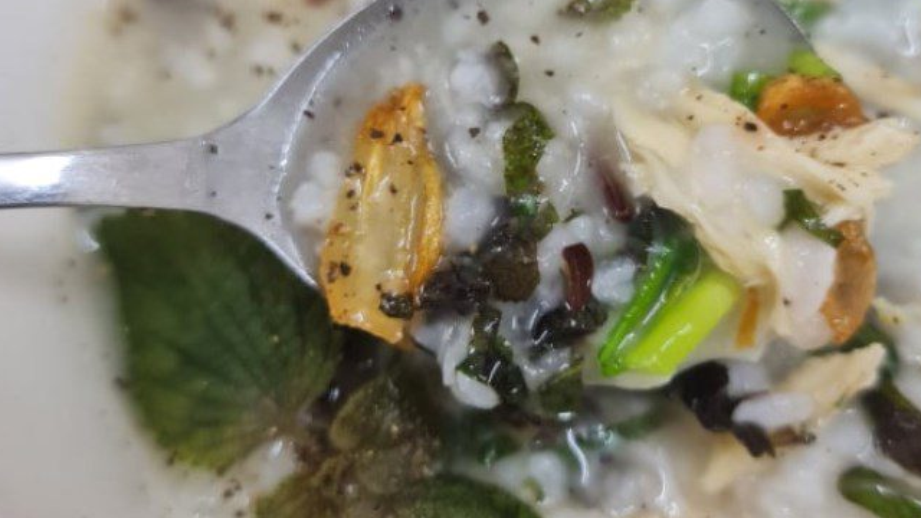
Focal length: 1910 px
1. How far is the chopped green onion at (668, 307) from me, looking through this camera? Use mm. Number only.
185
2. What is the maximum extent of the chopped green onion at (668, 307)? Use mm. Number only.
15
